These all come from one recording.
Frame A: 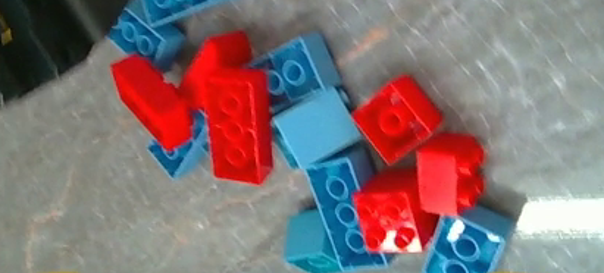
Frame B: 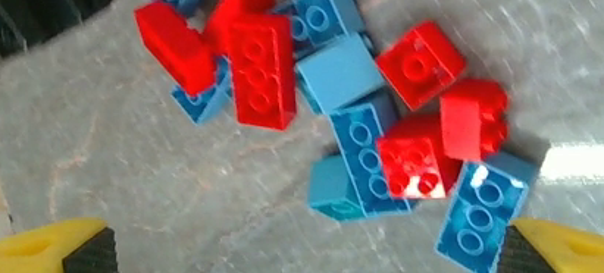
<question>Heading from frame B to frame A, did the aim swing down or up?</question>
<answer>up</answer>
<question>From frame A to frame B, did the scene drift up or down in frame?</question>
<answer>up</answer>
